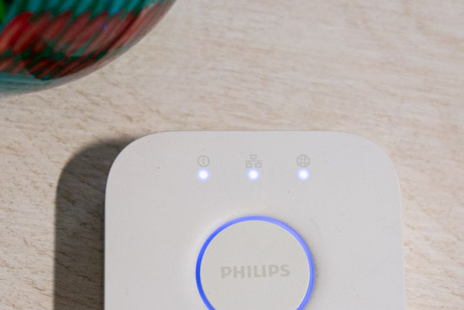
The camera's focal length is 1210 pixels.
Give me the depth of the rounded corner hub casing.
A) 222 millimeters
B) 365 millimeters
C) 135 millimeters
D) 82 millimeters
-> B)
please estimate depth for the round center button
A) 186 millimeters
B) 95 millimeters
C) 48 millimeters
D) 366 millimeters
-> D)
